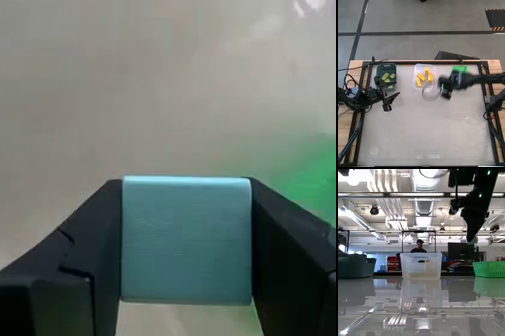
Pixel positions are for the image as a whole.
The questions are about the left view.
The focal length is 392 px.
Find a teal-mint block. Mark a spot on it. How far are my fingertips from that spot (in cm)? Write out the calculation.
Where the fingertips would meet: pixel (189, 200), depth ~ 10.9 cm
Teal-mint block: pixel (185, 238), depth ~ 8.9 cm
Ahead = object depth - fingertip depth = 8.9 - 10.9 = -2.0 cm
Right of the fingertips ~ -0.3 cm
Down from the fingertips ~ 0.5 cm
Distance = sqrt(ahead**2 + right**2 + down**2) = sqrt((-2.0)**2 + (-0.3)**2 + 0.5**2) = 2.1 cm
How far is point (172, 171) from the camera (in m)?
0.25
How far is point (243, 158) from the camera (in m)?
0.27
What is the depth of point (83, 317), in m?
0.06
